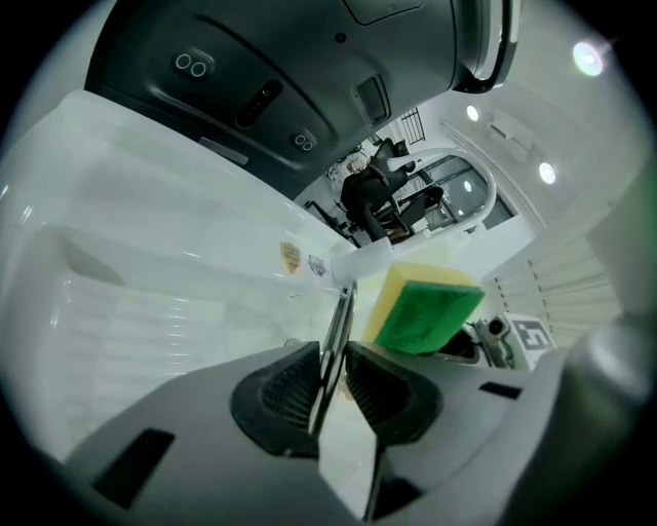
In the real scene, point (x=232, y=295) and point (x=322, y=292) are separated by 141 millimetres, point to point.
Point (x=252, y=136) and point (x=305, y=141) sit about 104 millimetres from each other.
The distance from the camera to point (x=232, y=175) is 137 millimetres.
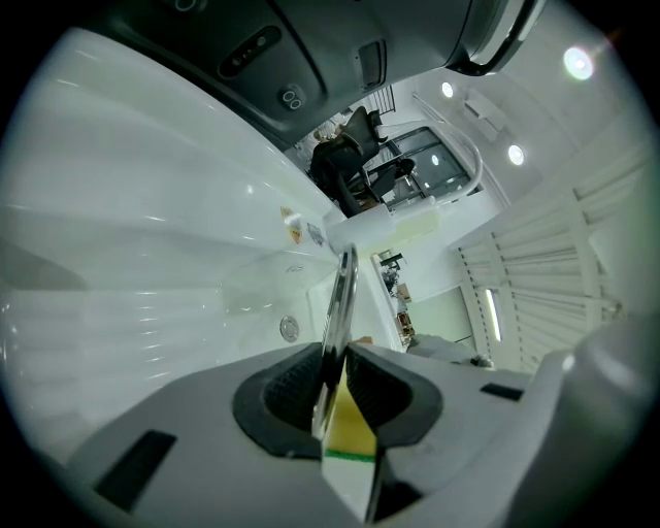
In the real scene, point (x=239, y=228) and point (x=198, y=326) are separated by 89 millimetres, point to point.
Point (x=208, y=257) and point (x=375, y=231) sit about 230 millimetres from each other.
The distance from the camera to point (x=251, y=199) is 124 millimetres.
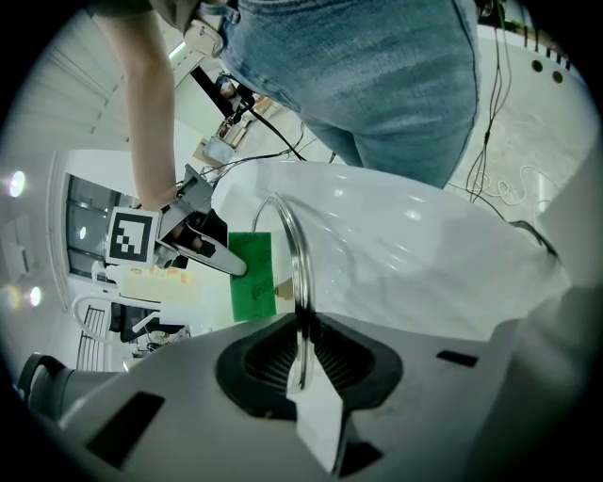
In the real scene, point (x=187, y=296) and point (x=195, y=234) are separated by 252 millimetres, point to point.
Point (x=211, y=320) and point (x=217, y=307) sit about 44 millimetres from each other.
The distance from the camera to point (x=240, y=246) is 211 millimetres.
